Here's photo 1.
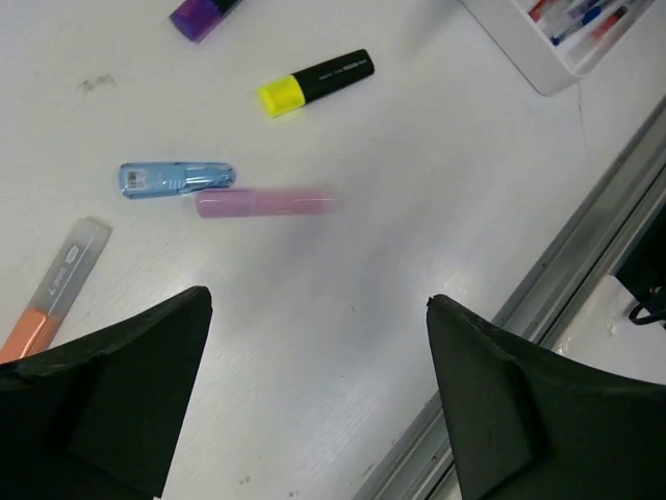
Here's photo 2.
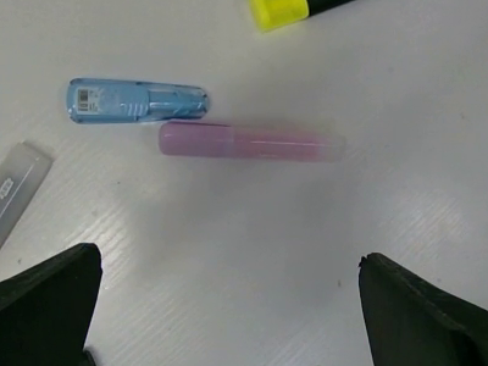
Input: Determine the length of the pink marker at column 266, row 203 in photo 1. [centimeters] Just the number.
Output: 11.5
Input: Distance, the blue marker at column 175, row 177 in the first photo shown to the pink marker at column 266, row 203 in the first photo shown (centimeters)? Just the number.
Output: 7.2
